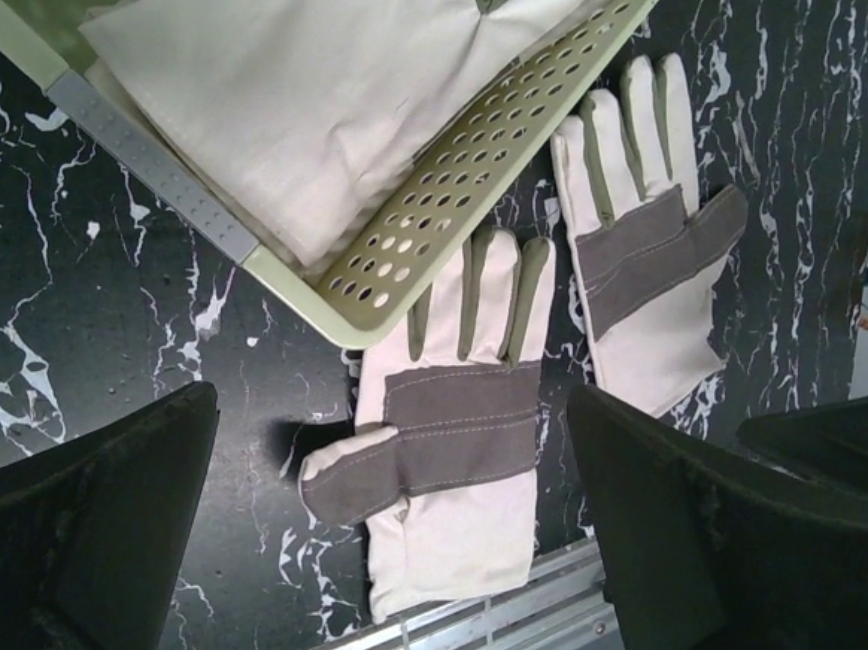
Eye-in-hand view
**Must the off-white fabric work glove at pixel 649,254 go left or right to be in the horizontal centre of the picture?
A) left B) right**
A

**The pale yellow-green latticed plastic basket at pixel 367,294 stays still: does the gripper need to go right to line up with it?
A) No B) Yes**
A

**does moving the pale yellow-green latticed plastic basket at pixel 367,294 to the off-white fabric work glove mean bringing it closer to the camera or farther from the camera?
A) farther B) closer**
A

